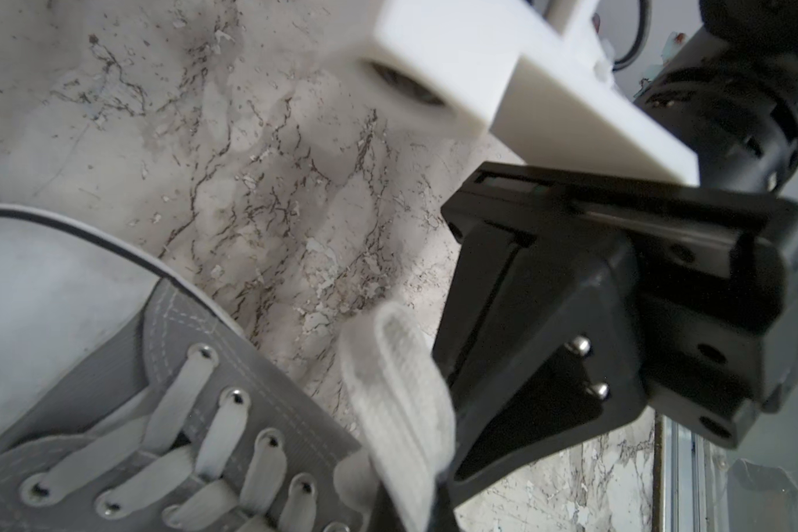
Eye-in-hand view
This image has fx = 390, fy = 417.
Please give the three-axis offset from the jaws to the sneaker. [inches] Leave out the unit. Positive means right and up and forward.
-3.2, 0.1, 0.2

